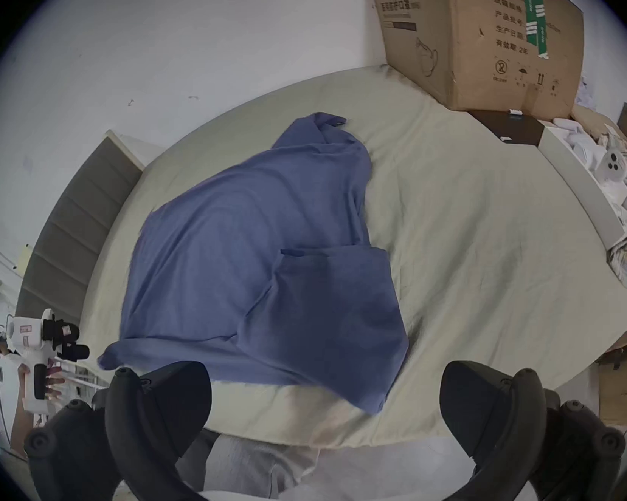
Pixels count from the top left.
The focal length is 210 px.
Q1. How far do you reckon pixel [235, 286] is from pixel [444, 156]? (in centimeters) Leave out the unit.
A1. 41.9

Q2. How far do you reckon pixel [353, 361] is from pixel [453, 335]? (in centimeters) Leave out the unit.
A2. 11.7

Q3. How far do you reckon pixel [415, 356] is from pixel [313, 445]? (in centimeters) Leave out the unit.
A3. 15.8

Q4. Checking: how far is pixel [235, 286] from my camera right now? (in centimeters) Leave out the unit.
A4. 30.7

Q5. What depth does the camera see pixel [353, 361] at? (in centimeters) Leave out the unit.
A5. 20.3

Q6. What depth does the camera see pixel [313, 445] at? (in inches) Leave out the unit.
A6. 7.0

